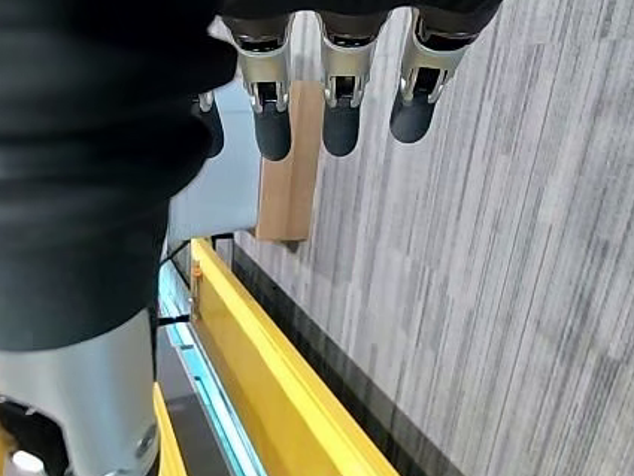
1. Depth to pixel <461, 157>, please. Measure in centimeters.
72.9 centimeters.
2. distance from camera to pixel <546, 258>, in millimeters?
622 millimeters.
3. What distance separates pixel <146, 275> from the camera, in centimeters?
6.7 centimeters.
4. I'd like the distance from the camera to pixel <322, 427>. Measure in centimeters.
87.9 centimeters.
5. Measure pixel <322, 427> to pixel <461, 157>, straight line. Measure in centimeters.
54.1 centimeters.
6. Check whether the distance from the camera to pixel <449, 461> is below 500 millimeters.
Nope.
